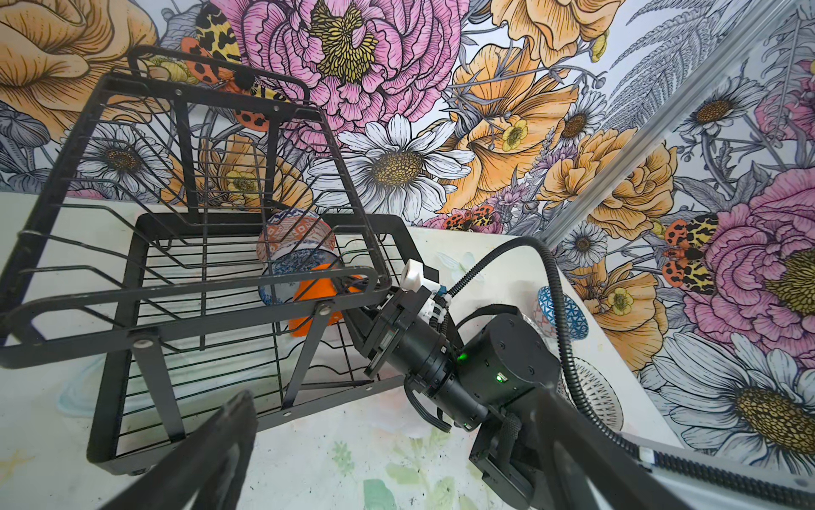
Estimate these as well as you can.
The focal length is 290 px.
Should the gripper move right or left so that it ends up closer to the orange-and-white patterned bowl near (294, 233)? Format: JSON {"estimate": "left"}
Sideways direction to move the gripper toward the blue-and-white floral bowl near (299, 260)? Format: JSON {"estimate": "left"}
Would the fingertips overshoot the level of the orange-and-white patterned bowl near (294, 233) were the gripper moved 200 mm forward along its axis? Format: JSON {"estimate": false}
